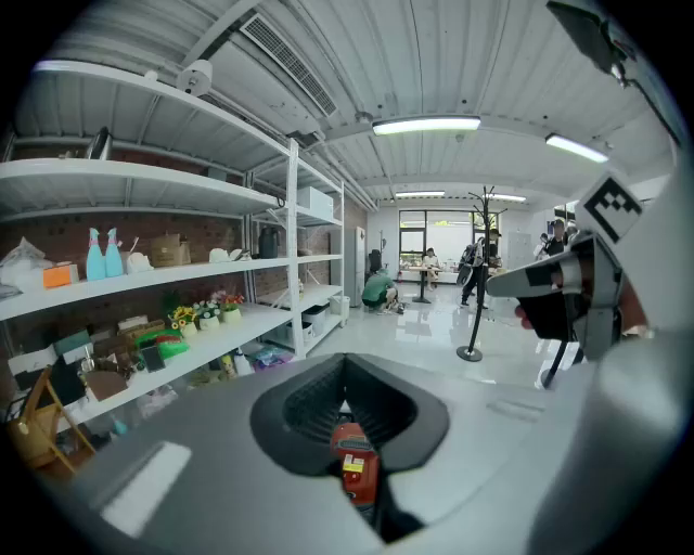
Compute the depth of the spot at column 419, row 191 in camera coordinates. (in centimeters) Its depth is about 350.0 cm.
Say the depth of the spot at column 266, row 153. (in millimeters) The spot at column 266, row 153 sits about 974 mm away.
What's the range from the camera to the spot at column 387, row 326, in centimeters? Somewhere near 225.5 cm.
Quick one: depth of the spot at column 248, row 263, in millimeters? 824 mm or so.
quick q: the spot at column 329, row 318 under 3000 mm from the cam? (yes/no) Yes
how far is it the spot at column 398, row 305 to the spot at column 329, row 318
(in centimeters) They're about 140.2 cm apart.
